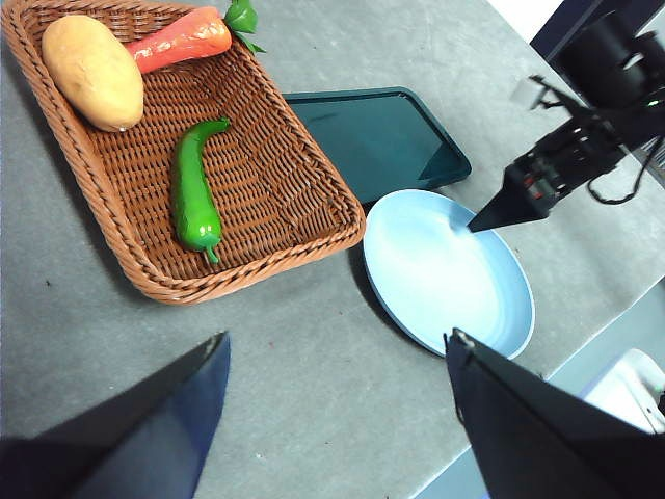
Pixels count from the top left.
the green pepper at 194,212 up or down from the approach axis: down
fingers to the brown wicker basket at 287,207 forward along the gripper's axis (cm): 29.9
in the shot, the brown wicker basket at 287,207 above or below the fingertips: above
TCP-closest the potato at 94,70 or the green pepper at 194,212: green pepper
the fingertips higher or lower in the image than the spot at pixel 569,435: higher
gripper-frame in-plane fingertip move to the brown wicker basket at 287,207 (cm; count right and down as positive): [-4.8, 4.1]
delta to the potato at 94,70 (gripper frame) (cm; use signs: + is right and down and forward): [-17.9, -7.4, 25.4]
